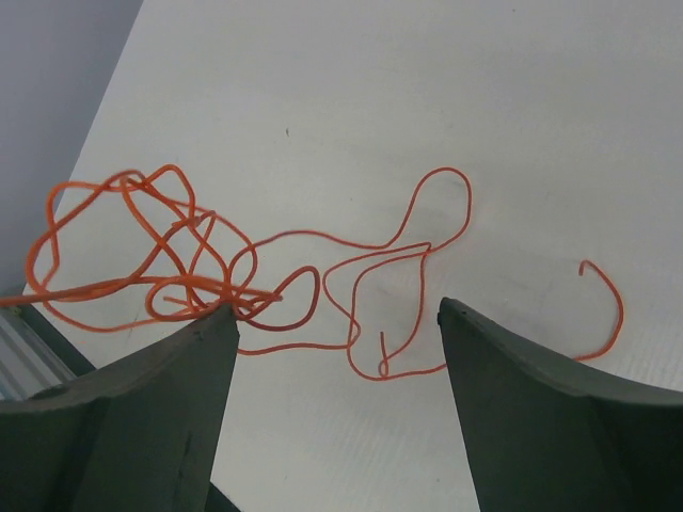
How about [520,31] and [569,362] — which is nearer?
[569,362]

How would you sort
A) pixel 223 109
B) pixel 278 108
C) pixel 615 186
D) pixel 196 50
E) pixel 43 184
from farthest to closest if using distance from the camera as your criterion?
pixel 43 184
pixel 196 50
pixel 223 109
pixel 278 108
pixel 615 186

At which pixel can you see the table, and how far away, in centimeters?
(351, 96), 31.5 centimeters

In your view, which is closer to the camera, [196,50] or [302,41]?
[302,41]

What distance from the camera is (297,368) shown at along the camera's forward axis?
11.51 inches

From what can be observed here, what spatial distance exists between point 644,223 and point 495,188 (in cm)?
7.8

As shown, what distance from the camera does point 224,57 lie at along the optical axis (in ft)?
1.29

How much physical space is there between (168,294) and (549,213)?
31.2 centimetres

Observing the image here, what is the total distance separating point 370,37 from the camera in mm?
318

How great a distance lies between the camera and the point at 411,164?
0.28 meters

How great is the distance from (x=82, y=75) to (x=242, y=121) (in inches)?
12.07

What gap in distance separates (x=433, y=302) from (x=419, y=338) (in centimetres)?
2.4

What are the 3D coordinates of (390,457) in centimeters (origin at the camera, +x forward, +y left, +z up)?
(25.1, -2.9, -11.9)

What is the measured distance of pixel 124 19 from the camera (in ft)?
1.74

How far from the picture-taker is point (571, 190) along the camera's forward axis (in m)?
0.23

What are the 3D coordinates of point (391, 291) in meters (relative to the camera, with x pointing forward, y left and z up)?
(0.271, -0.031, -0.019)

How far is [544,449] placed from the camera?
0.07 metres

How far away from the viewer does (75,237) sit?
457 millimetres
